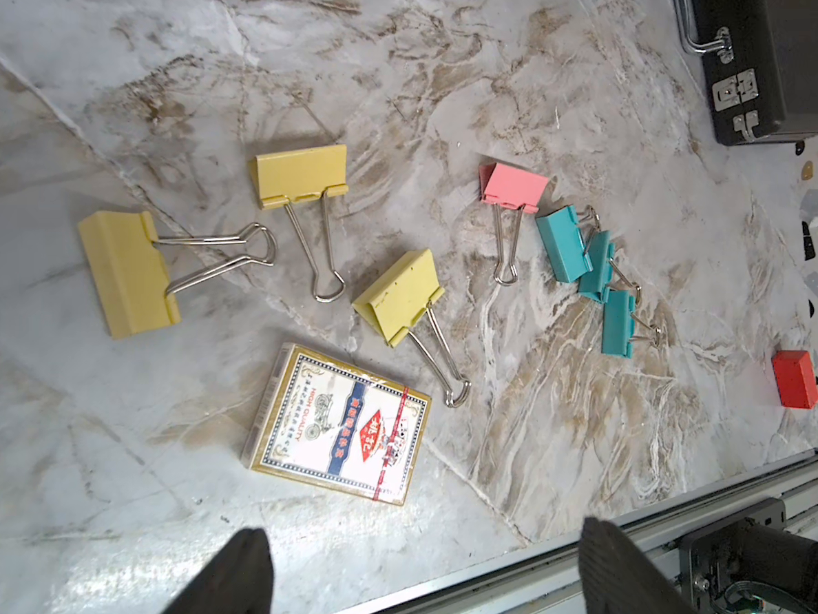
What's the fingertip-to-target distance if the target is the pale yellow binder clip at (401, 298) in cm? 17.8
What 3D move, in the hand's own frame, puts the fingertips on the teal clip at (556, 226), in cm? right: 9.6, down: 3.0 and forward: 25.9
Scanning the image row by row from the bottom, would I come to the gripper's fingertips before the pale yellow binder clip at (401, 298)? Yep
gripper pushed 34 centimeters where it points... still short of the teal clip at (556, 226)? Nope
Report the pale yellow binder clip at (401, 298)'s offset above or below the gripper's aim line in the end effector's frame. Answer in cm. down: 3.9
